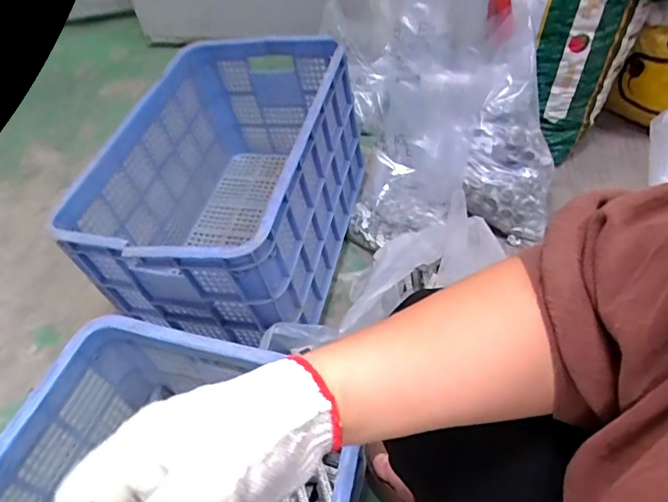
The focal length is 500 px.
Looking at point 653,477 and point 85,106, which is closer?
point 653,477

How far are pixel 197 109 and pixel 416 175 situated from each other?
443mm

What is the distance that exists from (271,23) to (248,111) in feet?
1.619

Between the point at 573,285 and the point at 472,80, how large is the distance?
0.766m

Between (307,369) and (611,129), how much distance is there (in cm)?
107.2

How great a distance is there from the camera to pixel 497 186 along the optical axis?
3.054 ft

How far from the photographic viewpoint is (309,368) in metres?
0.258

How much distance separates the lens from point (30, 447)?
21.25 inches

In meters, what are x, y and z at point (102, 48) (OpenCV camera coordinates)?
(-0.679, -0.592, 1.471)

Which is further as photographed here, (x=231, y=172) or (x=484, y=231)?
(x=231, y=172)

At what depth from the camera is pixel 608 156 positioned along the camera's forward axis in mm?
1122

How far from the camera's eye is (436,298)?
301 millimetres

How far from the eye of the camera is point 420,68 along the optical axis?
3.631 ft

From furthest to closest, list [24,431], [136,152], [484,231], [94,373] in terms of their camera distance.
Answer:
[136,152] > [484,231] > [94,373] > [24,431]

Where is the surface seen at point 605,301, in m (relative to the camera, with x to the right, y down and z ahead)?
(0.139, 0.026, 0.256)

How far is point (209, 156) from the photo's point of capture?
1.055 meters

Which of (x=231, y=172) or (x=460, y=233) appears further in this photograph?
(x=231, y=172)

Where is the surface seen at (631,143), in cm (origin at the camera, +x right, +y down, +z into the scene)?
(65.9, -23.8, 111.3)

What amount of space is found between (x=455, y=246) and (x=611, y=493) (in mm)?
577

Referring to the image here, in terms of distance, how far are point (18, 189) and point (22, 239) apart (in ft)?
0.500

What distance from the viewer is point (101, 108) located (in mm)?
1341

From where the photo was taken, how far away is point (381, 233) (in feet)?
3.134

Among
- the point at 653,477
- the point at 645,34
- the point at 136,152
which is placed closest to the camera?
the point at 653,477
